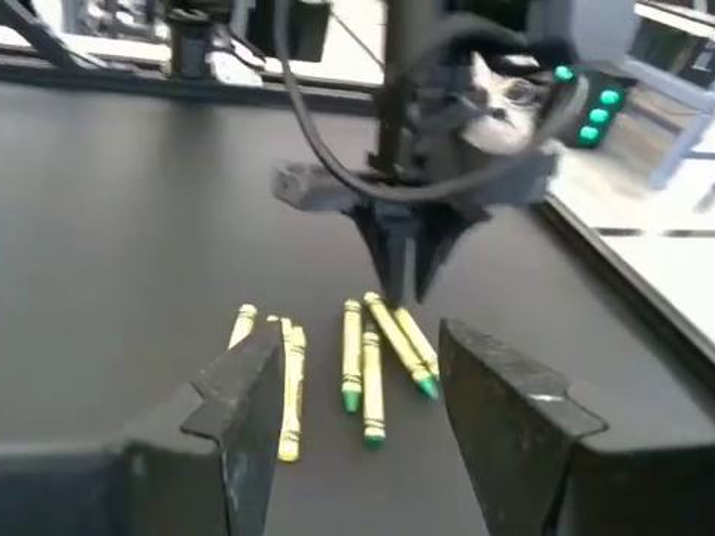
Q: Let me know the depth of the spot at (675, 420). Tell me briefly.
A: 34.2 centimetres from the camera.
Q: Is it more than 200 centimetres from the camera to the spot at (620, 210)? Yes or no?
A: Yes
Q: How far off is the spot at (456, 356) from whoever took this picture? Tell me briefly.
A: It's 9.5 centimetres away.
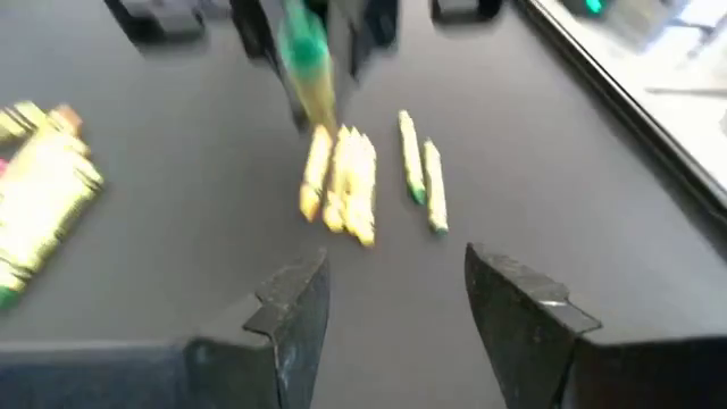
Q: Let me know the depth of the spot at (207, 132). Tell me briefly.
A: 27.2 centimetres from the camera.
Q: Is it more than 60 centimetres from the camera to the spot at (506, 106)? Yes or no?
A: No
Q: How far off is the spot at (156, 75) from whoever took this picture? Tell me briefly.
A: It's 29.9 centimetres away.
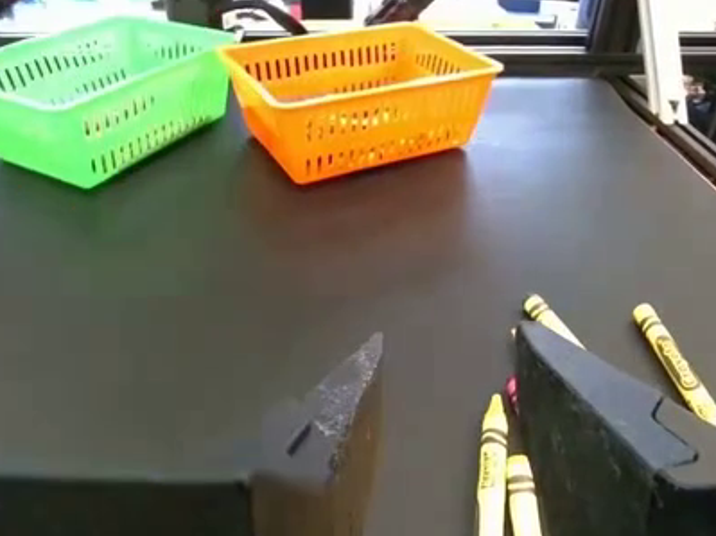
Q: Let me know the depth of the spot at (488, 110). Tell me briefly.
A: 43.9 centimetres from the camera.
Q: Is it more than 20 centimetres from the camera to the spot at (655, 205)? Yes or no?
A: Yes
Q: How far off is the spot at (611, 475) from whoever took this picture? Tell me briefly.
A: It's 6.6 centimetres away.
